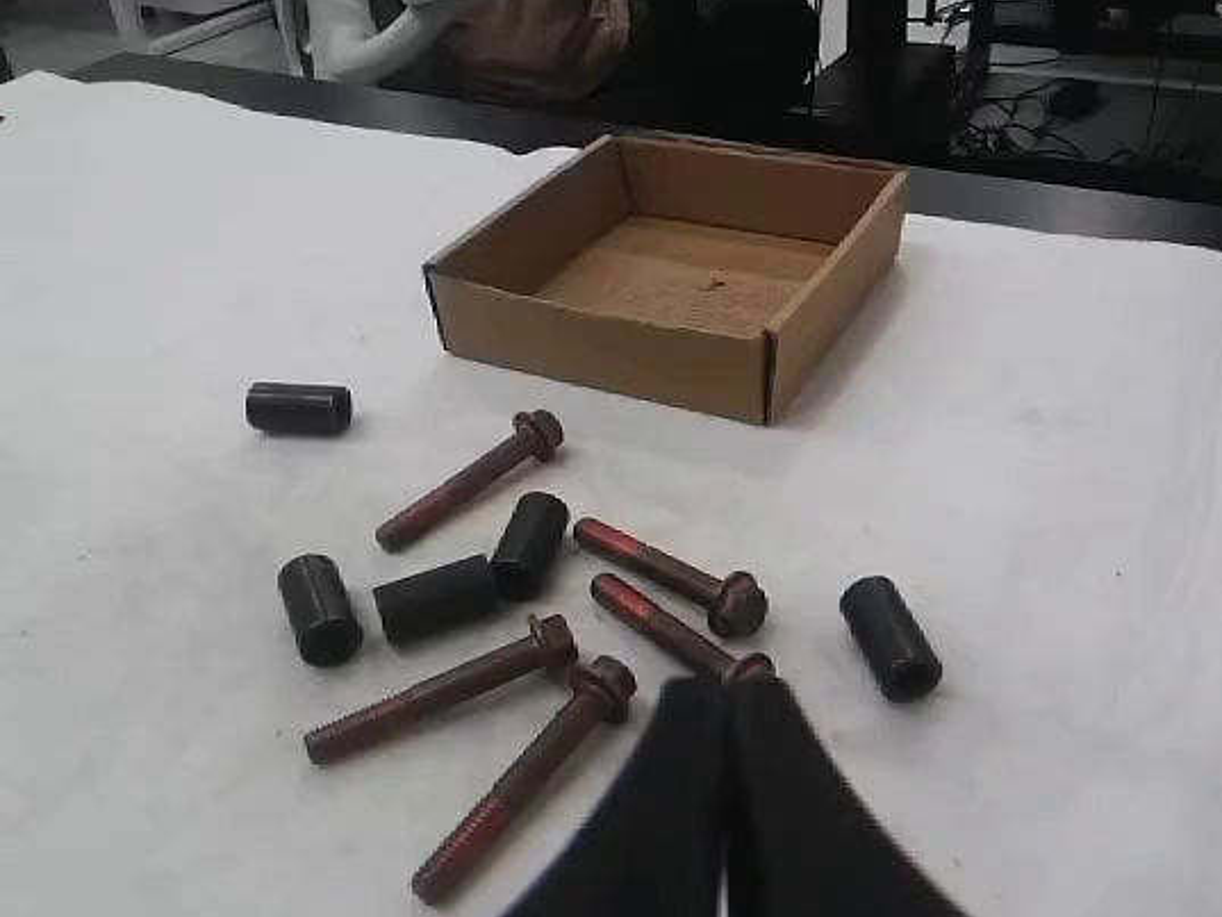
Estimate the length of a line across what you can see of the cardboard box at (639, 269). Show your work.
Real size ≈ 17.0 cm
Opposite edges: (452, 244), (860, 299)
Size in the image = √((860 − 452)² + (299 − 244)²) = 412 px
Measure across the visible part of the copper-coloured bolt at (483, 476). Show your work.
Real size ≈ 7.1 cm
Opposite edges: (396, 549), (554, 419)
Size in the image = √((554 − 396)² + (549 − 419)²) = 205 px
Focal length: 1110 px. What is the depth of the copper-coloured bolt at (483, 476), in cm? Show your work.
Depth = focal length × real size / size in the image = 1110 × 7.1 / 205 = 38.4 cm
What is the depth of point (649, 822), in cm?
8.6
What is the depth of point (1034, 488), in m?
0.379
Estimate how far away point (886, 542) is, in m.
0.359
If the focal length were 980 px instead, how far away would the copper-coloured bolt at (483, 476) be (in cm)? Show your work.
Depth = focal length × real size / size in the image = 980 × 7.1 / 205 = 33.9 cm
